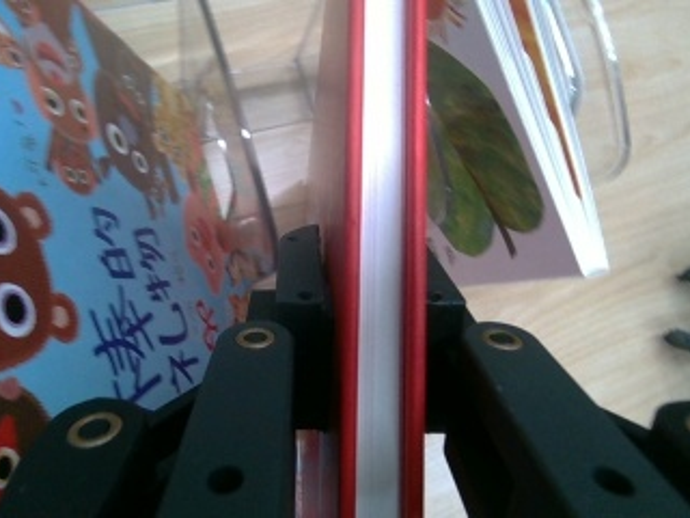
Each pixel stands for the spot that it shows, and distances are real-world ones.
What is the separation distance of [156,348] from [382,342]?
108mm

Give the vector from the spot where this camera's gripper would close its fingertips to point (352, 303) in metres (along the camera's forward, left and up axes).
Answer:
(-0.039, -0.002, -0.005)

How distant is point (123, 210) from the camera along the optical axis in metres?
0.158

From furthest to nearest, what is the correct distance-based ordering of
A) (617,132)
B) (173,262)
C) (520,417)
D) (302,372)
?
(617,132), (173,262), (302,372), (520,417)

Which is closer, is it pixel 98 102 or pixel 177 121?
pixel 98 102

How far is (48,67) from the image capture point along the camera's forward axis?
0.441 ft

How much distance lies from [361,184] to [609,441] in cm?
4.7

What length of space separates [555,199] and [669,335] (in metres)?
0.257

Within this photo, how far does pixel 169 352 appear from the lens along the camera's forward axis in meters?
0.162

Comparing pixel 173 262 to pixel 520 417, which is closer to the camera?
pixel 520 417

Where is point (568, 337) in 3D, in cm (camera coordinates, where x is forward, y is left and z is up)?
(37.2, -16.8, -6.0)

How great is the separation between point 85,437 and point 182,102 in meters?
0.246

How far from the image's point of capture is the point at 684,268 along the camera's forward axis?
1.368 feet

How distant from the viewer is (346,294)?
0.074m

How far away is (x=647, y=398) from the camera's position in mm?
390

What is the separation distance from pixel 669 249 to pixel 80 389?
1.492ft

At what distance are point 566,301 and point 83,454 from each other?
1.244 ft

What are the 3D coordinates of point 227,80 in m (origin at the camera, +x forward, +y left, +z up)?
(0.175, 0.045, 0.068)

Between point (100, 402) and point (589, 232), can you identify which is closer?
point (100, 402)

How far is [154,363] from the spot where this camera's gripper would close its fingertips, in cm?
7.9

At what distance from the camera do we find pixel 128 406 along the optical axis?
0.061 m

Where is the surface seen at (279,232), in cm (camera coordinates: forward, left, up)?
(30.7, 4.4, 1.8)

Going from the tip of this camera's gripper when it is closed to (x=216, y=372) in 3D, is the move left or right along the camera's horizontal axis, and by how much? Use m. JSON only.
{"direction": "left", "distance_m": 0.018}

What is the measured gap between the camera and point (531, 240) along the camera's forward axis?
234mm

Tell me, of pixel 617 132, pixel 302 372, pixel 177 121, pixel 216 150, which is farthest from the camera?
pixel 216 150

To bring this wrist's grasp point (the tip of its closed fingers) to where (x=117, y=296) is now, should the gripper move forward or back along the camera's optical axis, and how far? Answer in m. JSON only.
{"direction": "forward", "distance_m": 0.026}

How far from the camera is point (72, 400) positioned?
0.105 meters
